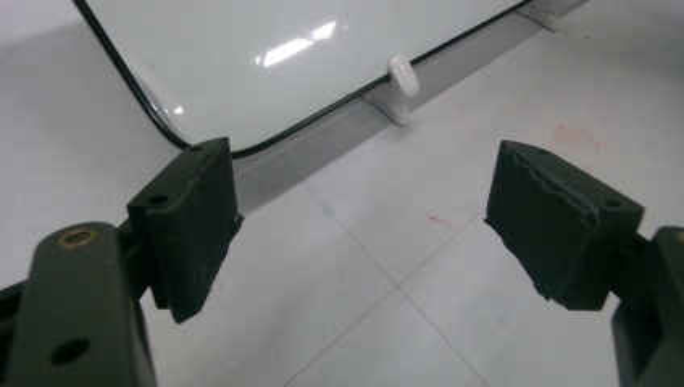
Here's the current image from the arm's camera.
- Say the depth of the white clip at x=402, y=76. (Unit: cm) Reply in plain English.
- Maybe 18 centimetres.
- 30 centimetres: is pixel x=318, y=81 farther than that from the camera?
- no
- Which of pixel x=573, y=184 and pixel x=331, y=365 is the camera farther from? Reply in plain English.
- Pixel x=331, y=365 lies farther out.
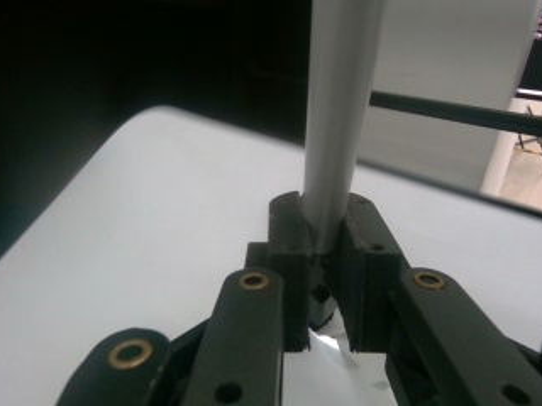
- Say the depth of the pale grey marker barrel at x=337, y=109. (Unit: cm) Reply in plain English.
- Maybe 7 centimetres.
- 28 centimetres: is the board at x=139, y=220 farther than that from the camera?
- no
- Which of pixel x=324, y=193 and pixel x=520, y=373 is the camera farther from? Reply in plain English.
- Pixel x=324, y=193 lies farther out.
